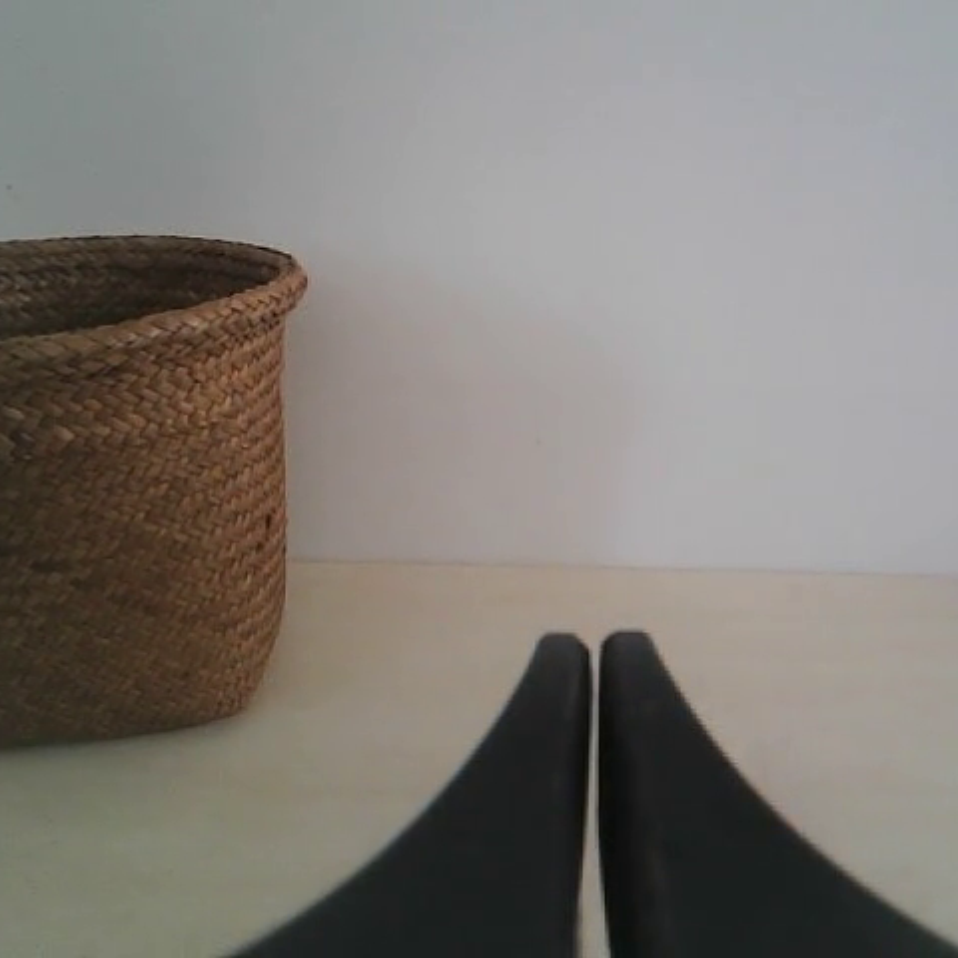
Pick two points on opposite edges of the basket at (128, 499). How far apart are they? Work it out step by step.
True size ≈ 30.6 cm
Edges: (138, 238), (138, 733)
Size in pixels = 733 − 238 = 495 px
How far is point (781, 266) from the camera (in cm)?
65.5
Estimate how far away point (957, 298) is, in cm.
66.5
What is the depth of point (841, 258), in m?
0.653
